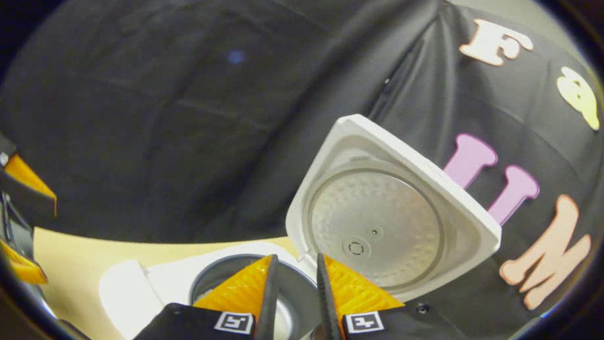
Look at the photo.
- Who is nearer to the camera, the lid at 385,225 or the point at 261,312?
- the point at 261,312
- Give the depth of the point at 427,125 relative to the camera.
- 23.2 inches
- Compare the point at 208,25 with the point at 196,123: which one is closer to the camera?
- the point at 208,25
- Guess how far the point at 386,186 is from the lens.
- 7.9 inches
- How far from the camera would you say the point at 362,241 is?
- 9.0 inches
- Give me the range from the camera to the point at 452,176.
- 20.0 inches
